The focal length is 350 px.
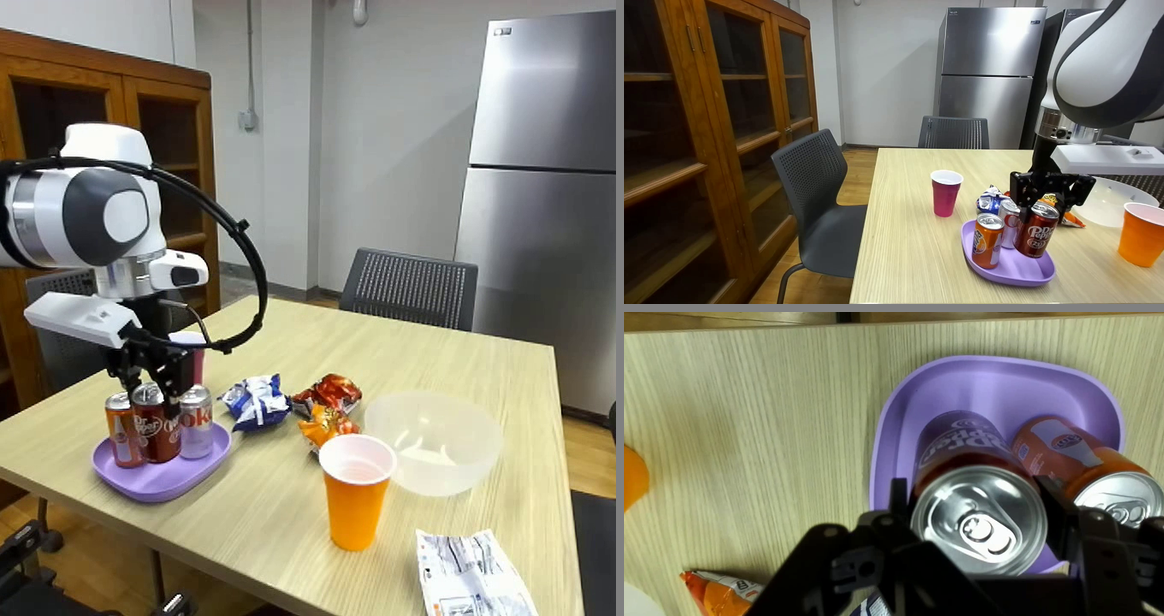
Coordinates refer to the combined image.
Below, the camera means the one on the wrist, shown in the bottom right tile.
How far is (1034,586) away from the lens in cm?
9.0

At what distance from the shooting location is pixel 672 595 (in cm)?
36.5

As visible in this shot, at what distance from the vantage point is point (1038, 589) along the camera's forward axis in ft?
0.292

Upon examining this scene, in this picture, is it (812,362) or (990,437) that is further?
(812,362)

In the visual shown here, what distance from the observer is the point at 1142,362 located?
26.0 centimetres

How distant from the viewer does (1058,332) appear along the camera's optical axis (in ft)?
0.832

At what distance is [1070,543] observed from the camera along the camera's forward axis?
127 millimetres

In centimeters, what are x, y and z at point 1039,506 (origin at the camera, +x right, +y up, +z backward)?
(5.6, -1.6, -13.6)

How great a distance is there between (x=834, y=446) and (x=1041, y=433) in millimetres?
162

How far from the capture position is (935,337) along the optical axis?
258mm

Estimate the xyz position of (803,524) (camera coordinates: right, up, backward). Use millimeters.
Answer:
(-82, -55, -326)

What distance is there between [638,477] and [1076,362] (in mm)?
358

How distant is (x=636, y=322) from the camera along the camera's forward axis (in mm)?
954

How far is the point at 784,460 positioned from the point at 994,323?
197 millimetres

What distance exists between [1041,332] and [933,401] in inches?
3.64

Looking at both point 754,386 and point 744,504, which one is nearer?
point 754,386

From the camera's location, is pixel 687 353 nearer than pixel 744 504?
Yes
